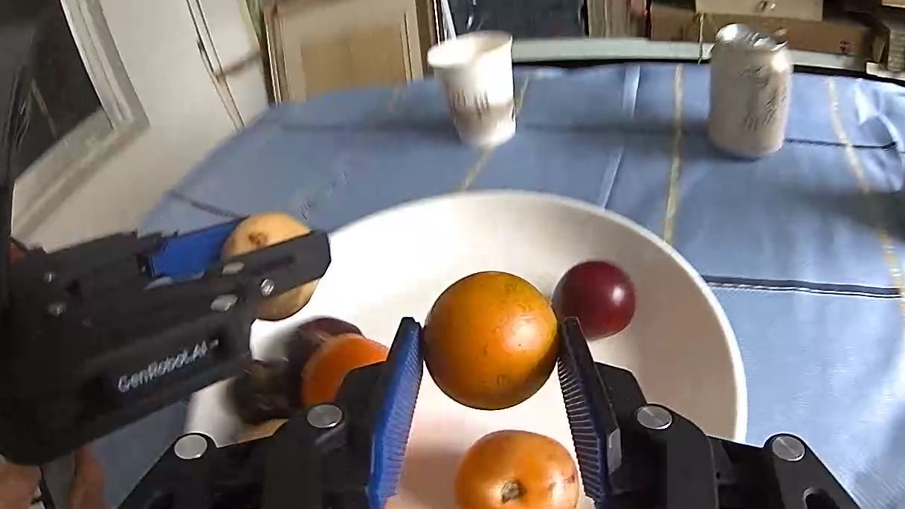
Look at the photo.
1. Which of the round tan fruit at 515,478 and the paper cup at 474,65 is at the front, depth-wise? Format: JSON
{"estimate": "round tan fruit"}
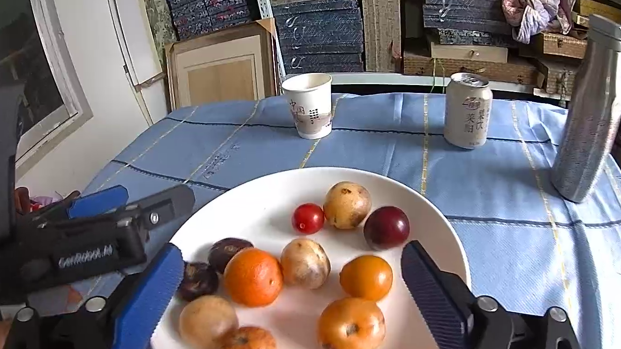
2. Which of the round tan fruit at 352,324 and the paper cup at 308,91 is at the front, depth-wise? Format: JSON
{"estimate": "round tan fruit"}
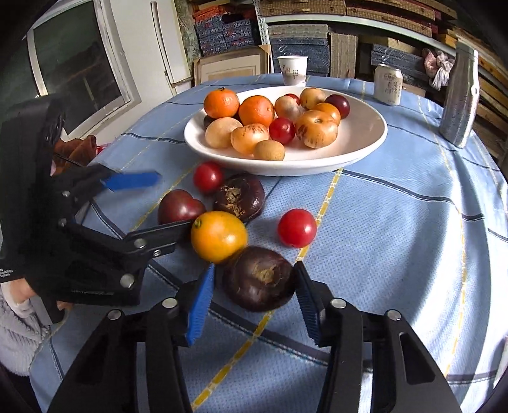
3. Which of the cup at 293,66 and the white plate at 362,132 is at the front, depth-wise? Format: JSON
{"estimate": "white plate"}
